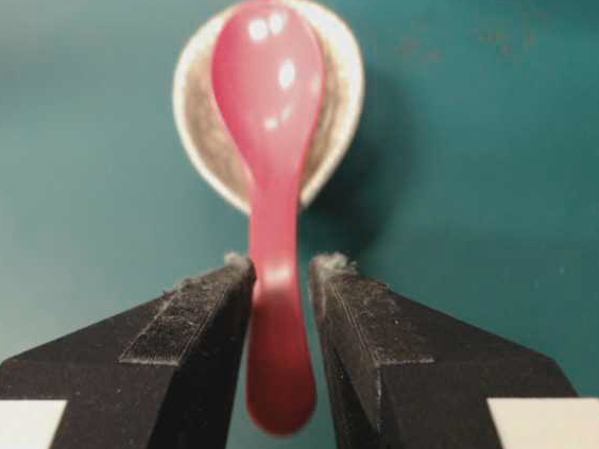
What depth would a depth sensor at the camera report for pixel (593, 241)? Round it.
21 centimeters

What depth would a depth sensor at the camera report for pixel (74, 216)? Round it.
25 centimeters

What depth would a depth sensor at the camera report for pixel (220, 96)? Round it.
23 centimeters

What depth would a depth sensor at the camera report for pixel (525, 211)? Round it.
22 centimeters

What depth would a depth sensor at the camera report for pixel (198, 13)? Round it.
30 centimeters

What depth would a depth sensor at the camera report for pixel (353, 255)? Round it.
22 centimeters

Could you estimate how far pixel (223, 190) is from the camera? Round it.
21 centimeters

